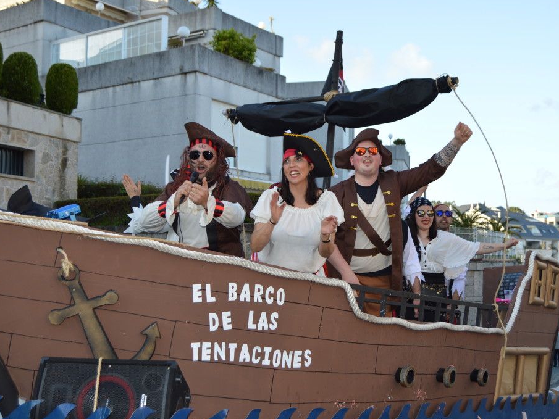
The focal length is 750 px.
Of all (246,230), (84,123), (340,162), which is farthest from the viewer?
(84,123)

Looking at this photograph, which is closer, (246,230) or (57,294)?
(57,294)

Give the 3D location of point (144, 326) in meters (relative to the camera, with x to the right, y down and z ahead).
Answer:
(-0.62, 0.53, 3.43)

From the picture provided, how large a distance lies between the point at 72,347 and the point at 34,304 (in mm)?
259

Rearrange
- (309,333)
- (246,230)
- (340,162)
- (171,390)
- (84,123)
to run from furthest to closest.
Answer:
(84,123)
(246,230)
(340,162)
(309,333)
(171,390)

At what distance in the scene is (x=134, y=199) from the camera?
520cm

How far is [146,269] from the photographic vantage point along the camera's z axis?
11.3 ft

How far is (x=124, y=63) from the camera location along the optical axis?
1944 centimetres

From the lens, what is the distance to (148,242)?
342 cm

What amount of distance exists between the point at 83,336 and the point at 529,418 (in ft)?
12.6

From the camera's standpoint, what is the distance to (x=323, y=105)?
5958 mm

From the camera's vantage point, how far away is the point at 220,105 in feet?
61.7

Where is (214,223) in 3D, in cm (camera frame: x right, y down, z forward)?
(-40, 9, 460)

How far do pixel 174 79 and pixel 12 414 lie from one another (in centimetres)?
1575

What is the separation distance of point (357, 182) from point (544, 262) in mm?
1862

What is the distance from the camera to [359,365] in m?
4.06

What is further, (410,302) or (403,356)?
(410,302)

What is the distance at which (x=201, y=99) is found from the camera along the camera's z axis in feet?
59.5

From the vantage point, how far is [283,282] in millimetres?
3698

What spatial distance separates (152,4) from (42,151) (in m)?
19.5

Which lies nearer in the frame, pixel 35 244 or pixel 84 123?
pixel 35 244

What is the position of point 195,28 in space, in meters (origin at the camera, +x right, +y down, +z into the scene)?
(-2.65, -5.72, 23.67)

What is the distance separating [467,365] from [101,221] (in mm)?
9449
